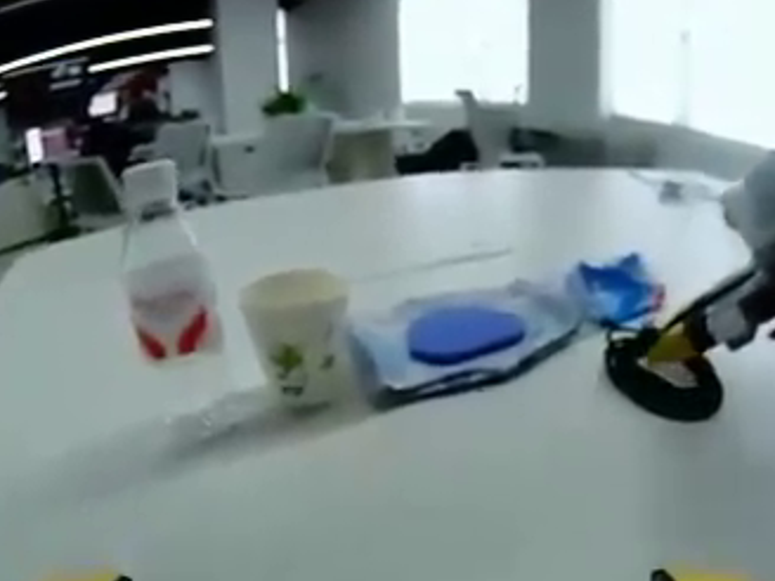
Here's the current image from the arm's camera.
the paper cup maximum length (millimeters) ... 98
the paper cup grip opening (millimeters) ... 60
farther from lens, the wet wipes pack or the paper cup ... wet wipes pack
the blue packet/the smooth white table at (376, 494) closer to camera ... smooth white table
